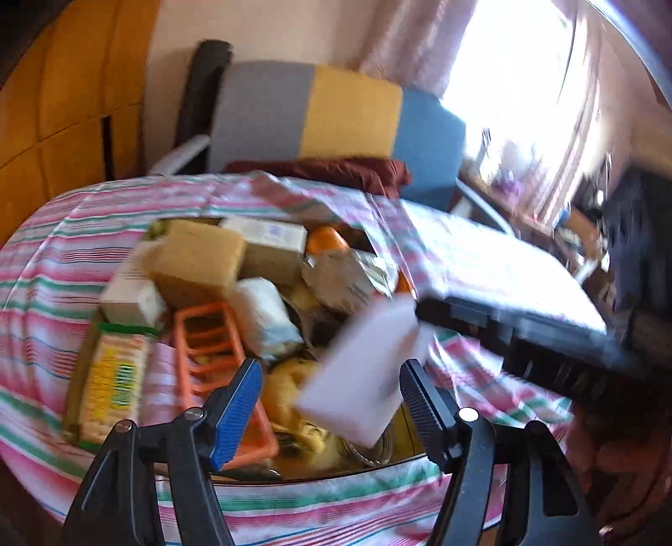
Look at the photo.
**Question:** What's the z-distance of the spot at (517,111) from the camera? In m, please.
**Answer:** Around 1.080 m

**Question:** distance camera the spot at (179,324)
In m, please.
**Answer:** Around 0.182 m

**Question:** Estimate depth: the spot at (322,247). In m, please.
**Answer:** Around 0.293 m

